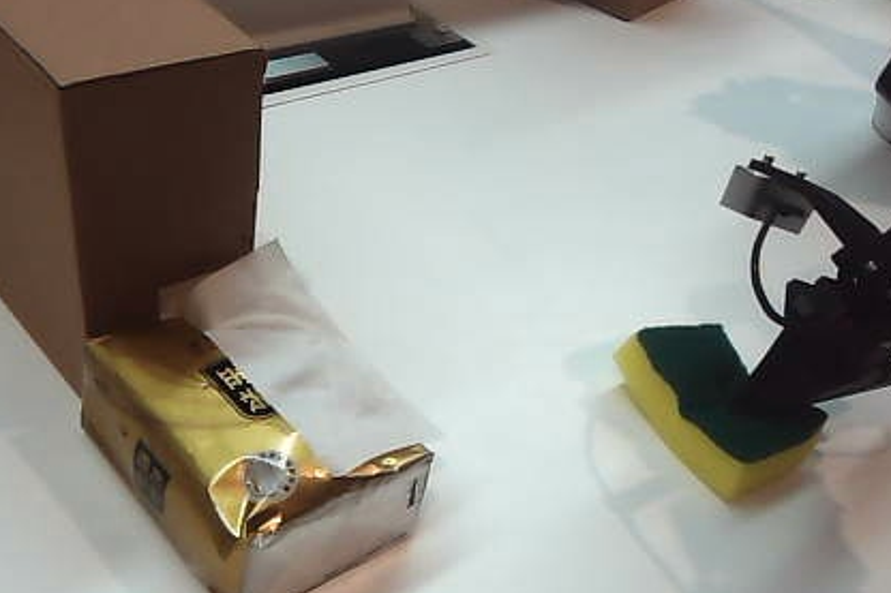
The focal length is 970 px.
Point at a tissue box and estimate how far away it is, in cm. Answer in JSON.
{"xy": [234, 484], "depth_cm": 38.6}
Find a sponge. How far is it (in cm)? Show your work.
Position in the image: (686, 377)
Endpoints: (633, 339), (791, 470)
Size in pixels = √((791 − 633)² + (470 − 339)²) = 205 px
True size ≈ 11.0 cm
Depth = focal length × true size ÷ size in pixels = 970 × 11.0 ÷ 205 = 52.0 cm
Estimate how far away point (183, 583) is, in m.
0.417
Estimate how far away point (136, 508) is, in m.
0.441
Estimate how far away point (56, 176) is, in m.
0.390
